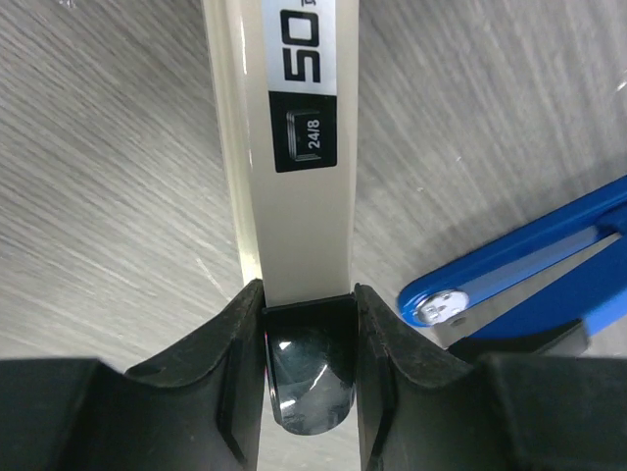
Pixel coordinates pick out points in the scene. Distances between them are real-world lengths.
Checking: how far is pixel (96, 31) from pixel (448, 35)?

0.105 meters

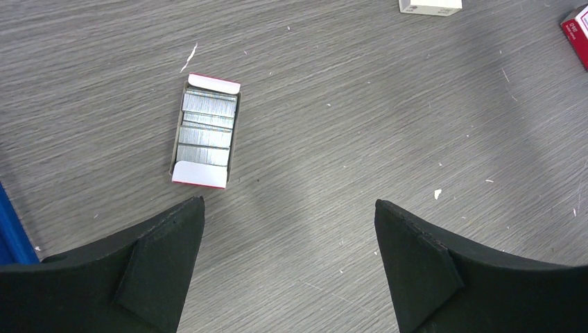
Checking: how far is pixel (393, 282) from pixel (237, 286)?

0.134 meters

